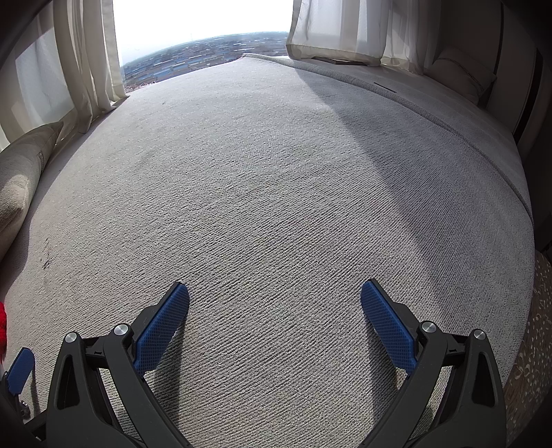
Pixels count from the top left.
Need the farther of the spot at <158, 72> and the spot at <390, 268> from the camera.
the spot at <158, 72>
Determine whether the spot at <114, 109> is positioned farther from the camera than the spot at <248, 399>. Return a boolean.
true
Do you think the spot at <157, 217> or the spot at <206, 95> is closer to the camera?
the spot at <157, 217>
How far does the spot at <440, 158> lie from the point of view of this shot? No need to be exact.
20 cm
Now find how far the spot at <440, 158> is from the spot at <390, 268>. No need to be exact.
19 cm
